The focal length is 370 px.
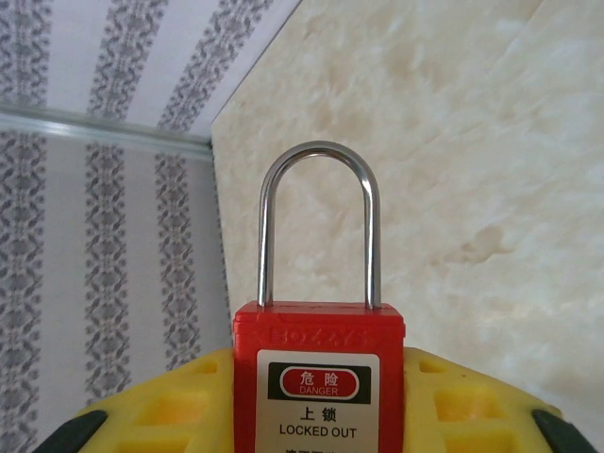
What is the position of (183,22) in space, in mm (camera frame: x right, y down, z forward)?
(-182, -319, 563)

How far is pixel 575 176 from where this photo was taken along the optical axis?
265 mm

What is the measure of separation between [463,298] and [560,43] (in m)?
0.215

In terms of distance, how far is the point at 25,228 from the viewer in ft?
2.085

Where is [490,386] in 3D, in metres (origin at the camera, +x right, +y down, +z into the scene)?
(0.036, 0.030, 0.071)

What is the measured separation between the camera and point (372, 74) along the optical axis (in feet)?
1.413

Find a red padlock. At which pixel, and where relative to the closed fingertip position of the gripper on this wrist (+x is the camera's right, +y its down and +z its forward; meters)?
(319,377), offset (0.003, -0.003, -0.013)

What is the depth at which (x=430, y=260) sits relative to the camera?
360 millimetres

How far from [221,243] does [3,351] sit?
1.380ft

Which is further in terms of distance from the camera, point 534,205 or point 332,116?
point 332,116

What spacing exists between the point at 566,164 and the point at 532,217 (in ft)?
0.146

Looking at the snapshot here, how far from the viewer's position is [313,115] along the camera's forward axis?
1.704 feet

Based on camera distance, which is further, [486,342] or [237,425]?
[486,342]

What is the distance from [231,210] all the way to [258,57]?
0.930 feet

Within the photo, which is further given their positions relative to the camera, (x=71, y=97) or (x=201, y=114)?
(x=201, y=114)

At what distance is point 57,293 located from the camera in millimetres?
633

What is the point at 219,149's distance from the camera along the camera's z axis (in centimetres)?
78.2

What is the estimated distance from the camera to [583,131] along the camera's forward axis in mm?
262
